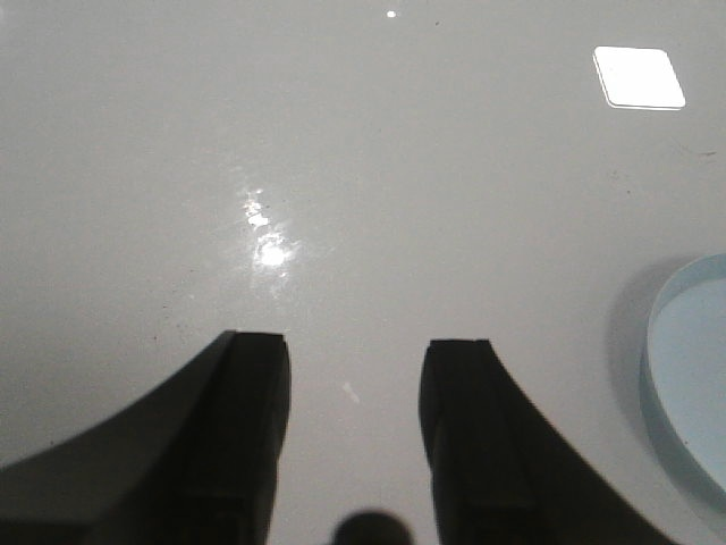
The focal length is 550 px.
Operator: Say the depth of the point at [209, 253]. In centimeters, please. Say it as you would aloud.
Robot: thirty-eight centimetres
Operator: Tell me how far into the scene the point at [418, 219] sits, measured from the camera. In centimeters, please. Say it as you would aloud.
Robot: forty-one centimetres
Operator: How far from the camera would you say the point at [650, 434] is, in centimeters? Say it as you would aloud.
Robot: thirty-four centimetres
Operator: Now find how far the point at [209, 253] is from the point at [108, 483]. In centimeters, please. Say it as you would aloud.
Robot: thirty-three centimetres
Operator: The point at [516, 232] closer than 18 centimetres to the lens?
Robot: nope
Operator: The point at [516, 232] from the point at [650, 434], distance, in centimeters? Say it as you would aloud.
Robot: sixteen centimetres
